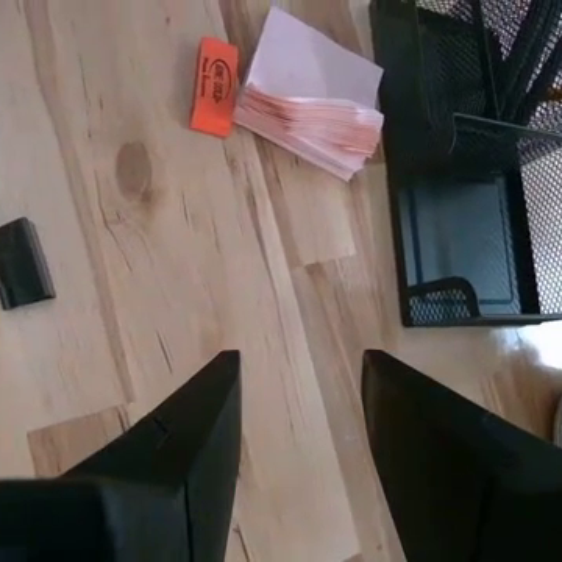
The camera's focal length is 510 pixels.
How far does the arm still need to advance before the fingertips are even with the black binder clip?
9.1 centimetres.
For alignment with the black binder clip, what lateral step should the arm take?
10.5 centimetres left.
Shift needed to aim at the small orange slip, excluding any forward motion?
3.4 centimetres left / 5.8 centimetres up.
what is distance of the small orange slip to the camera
24.8 centimetres.
